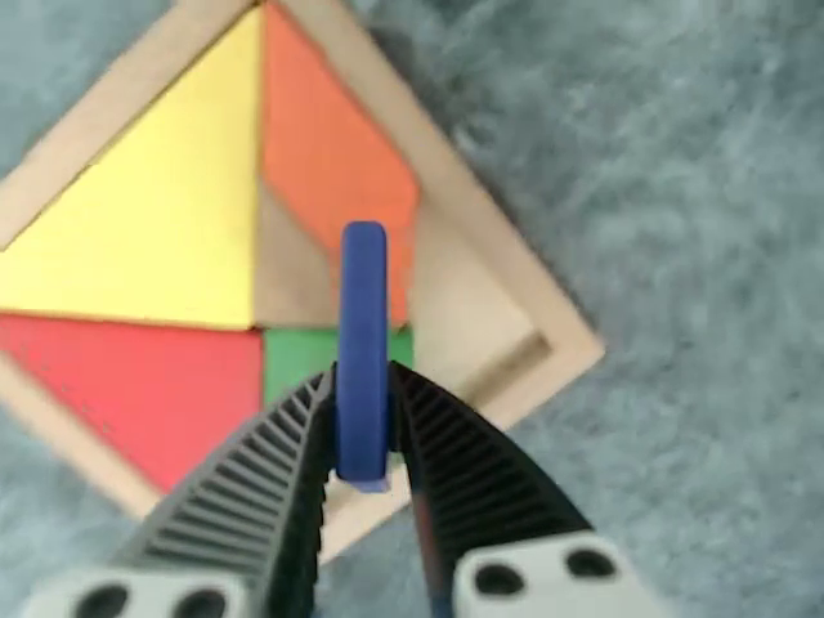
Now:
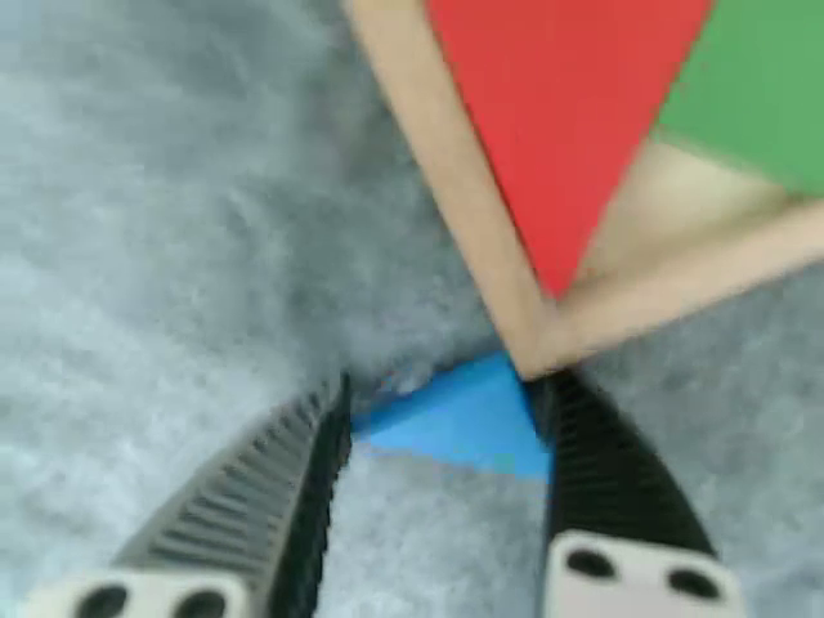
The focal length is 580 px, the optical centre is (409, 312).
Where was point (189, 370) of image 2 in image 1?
out of view
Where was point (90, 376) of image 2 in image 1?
out of view
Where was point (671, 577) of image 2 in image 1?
on the gripper
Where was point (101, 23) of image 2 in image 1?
out of view
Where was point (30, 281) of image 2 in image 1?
out of view
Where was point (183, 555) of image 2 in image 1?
on the gripper
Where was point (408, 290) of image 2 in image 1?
hidden
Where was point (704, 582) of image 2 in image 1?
on the gripper
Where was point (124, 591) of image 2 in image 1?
on the gripper
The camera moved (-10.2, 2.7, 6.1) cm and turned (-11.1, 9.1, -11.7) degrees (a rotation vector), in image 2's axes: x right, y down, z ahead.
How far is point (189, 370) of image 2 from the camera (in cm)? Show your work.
In image 1: out of view, so can't triangulate
Depth by eye ≈ 11.3 cm
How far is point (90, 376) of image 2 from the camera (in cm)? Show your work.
In image 1: out of view, so can't triangulate
Depth by eye ≈ 11.2 cm
